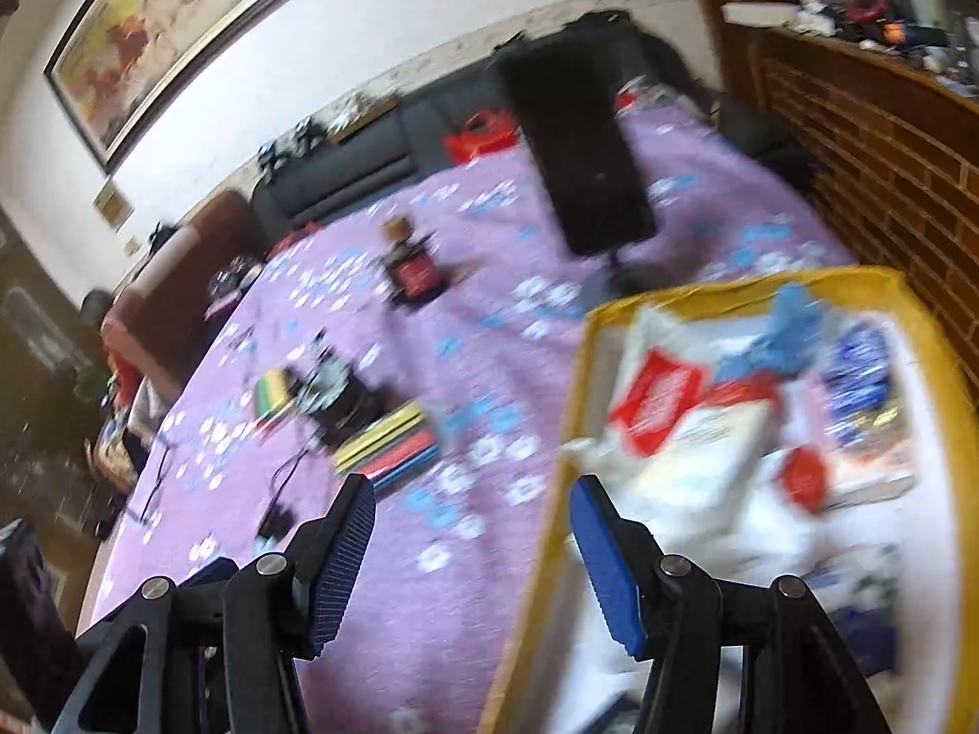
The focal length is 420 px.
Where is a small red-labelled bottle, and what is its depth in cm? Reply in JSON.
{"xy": [411, 261], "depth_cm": 40.9}
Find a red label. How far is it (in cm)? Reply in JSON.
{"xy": [653, 389], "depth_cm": 21.1}
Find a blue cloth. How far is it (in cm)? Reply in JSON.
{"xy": [786, 330], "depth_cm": 18.4}
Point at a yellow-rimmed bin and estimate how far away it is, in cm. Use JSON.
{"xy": [722, 291], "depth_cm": 23.0}
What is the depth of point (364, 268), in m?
0.579
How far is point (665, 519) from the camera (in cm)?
15.7
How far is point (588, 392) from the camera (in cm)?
24.3
